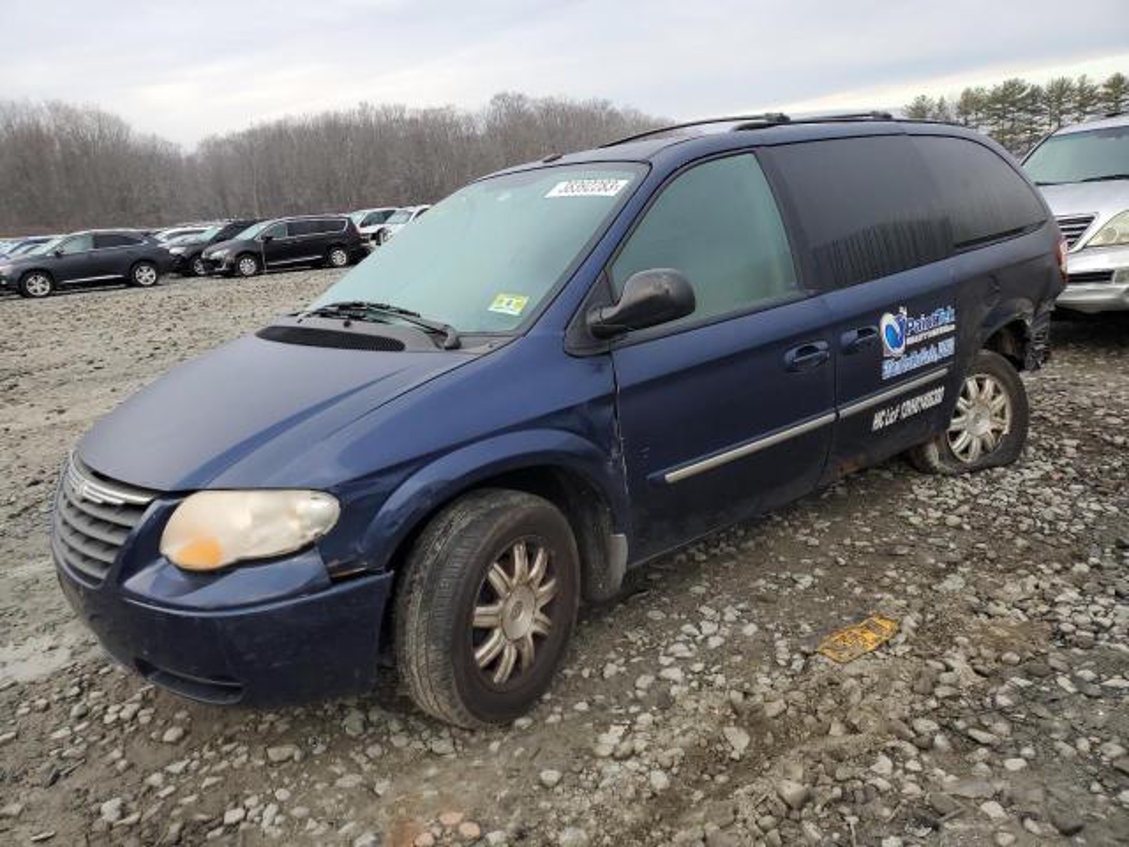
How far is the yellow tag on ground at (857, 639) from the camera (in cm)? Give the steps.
Endpoints: (821, 655), (897, 622)
Real span ≈ 30.0 cm
Span in the image = √((897 - 821)² + (655 - 622)²) = 83 px
Focal length ≈ 840 px
Depth = focal length · real span / span in the image = 840 · 30.0 / 83 = 303.6 cm
